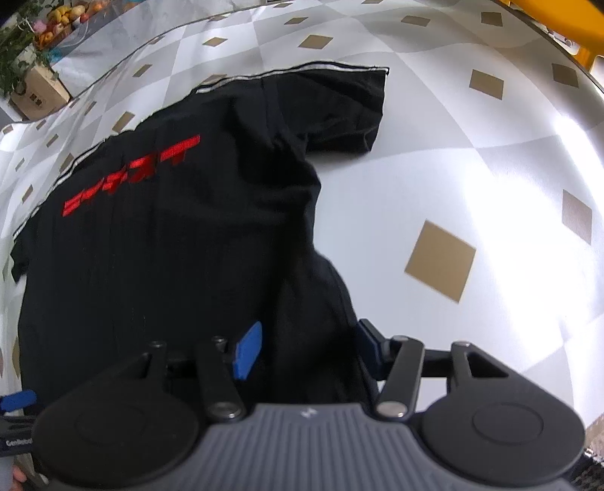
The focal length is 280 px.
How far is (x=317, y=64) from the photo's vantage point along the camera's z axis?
0.271 meters

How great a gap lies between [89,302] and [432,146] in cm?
34.2

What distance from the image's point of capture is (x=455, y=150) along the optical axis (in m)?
0.210

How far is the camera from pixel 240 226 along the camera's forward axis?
7.93 inches

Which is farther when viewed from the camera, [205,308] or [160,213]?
[160,213]

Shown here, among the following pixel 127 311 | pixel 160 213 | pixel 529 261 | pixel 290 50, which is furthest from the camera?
pixel 290 50

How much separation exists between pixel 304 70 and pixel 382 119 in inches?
4.51

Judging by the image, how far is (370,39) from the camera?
30.9 centimetres

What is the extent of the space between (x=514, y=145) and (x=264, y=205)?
0.246 metres

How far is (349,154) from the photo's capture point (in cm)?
21.9

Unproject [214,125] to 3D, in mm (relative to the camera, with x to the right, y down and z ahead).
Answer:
(-94, -135, 247)

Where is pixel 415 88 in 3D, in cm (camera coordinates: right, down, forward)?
(11.6, -18.6, 24.7)

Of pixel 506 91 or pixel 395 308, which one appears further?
pixel 506 91

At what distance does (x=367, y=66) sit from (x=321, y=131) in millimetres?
124

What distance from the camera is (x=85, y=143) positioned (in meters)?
0.381

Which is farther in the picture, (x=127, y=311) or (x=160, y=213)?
(x=160, y=213)

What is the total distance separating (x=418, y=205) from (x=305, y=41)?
35.0 centimetres

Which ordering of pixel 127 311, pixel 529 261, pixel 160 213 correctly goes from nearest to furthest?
pixel 529 261 < pixel 127 311 < pixel 160 213

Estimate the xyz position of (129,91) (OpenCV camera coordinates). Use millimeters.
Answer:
(-362, -343, 406)

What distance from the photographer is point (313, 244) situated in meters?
0.196

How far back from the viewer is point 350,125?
0.220 metres

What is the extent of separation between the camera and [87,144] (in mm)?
376

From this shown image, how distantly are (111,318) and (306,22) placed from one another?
1.897ft
